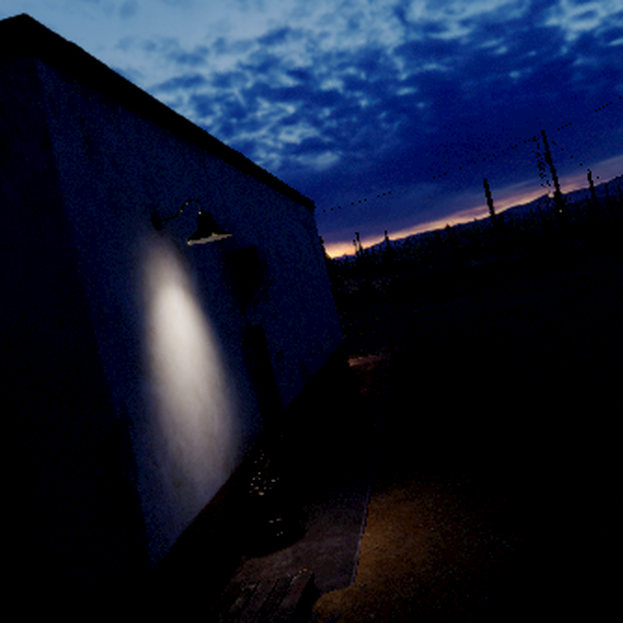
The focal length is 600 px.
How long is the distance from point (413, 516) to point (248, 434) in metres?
2.30

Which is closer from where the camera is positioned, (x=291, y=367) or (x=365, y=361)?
(x=291, y=367)

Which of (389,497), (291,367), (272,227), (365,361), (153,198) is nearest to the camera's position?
(153,198)

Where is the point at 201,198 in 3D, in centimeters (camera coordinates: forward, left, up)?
(782, 143, 148)

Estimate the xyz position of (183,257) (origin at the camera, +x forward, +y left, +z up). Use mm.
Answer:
(6739, 1424, 606)

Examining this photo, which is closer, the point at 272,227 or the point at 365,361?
the point at 272,227

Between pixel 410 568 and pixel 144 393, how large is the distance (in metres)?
2.77

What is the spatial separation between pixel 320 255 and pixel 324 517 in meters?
11.1

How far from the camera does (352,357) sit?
20.0 meters

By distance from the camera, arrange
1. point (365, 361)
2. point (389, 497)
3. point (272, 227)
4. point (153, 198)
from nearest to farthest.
point (153, 198) < point (389, 497) < point (272, 227) < point (365, 361)

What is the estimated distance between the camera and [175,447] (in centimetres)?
559

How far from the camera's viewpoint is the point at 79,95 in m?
5.18

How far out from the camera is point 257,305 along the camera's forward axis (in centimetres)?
934

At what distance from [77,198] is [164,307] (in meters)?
1.51

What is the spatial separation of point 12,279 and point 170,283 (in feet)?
5.64

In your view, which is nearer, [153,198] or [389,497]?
[153,198]

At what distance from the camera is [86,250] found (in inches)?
188

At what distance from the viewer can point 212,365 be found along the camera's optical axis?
6.93 metres

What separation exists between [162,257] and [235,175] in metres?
3.93

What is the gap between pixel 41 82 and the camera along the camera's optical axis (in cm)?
465

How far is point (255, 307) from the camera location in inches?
363

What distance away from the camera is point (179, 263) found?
6596 millimetres

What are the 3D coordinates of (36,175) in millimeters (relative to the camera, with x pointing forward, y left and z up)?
(4632, 2080, 1034)
